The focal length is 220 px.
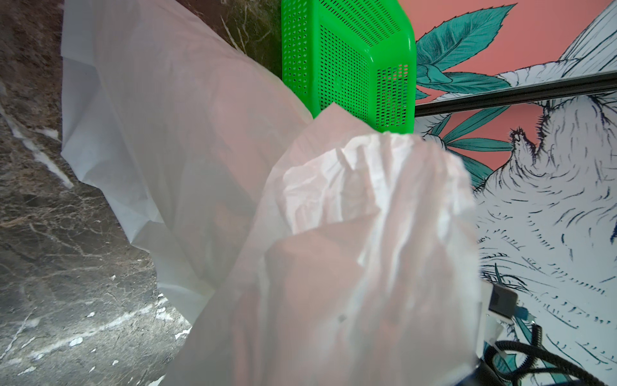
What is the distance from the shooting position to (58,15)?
0.170 meters

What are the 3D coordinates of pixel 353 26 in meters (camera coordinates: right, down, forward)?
(0.102, -0.307, 0.442)

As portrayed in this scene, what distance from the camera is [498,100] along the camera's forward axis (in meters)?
0.643

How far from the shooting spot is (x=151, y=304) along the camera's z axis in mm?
229

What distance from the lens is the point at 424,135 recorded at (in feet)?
2.559

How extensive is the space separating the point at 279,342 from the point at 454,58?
724 mm

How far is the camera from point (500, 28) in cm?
46.4

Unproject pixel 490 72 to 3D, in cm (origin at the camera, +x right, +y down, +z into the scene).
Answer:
(50.7, -29.0, 58.2)

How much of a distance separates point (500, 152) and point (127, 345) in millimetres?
897

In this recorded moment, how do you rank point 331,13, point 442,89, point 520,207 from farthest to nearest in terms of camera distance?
point 442,89, point 520,207, point 331,13

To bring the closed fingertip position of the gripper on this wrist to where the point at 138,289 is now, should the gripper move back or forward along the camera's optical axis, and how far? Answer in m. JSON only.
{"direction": "forward", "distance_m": 0.125}

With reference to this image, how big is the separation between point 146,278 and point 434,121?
886mm

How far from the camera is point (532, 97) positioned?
23.55 inches

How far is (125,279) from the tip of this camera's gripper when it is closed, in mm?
212

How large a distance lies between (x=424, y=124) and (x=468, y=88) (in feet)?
0.524

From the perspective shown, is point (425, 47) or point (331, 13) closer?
point (331, 13)

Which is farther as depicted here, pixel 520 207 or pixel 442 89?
pixel 442 89

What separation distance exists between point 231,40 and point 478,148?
2.463 ft

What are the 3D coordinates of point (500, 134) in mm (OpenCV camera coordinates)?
(588, -146, 641)

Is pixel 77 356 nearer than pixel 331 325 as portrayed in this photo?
No

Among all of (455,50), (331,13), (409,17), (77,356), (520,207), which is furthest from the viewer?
(520,207)

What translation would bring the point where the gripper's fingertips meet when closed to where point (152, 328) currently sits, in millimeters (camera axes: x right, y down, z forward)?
(-161, 91, 135)

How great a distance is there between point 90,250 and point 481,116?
3.061 feet

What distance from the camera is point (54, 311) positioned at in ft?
0.584

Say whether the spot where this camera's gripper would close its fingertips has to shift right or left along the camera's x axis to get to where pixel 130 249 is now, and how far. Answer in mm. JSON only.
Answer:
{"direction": "left", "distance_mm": 170}

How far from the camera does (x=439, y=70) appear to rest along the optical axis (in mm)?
608

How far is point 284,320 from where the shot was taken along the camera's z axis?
0.268 feet
